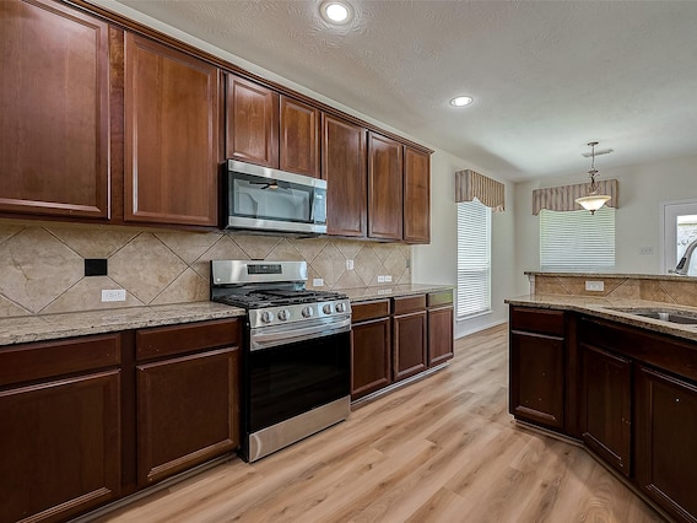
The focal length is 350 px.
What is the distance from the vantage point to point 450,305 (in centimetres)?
395

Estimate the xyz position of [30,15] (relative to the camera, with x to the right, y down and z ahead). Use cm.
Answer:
(-147, -114, 172)

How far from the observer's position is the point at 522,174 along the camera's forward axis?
6.09 m

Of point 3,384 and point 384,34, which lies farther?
point 384,34

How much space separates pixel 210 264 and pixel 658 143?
5.44 meters

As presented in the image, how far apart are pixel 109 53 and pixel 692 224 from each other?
22.1ft

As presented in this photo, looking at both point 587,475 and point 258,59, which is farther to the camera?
point 258,59

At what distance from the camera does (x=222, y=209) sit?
235 centimetres

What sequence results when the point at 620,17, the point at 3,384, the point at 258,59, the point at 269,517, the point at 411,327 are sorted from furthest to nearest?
the point at 411,327, the point at 258,59, the point at 620,17, the point at 269,517, the point at 3,384

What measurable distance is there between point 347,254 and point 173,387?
6.71ft

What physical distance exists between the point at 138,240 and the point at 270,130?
1152 millimetres

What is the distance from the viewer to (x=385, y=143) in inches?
138

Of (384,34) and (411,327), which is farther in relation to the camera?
(411,327)

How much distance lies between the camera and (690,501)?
1.46 metres

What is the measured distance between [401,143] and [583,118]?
1.94 metres

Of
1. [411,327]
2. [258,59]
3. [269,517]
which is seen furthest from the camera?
[411,327]

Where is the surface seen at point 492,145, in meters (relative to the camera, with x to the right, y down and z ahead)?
(1.90, -1.52, 4.56)

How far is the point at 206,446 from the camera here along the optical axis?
2050mm

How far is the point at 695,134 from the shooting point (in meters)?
4.00

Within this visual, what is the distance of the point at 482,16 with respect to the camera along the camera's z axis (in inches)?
83.2

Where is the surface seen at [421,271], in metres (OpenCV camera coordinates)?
(0.95, 0.13, 4.51)

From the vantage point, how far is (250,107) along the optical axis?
98.0 inches

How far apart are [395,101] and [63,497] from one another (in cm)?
353
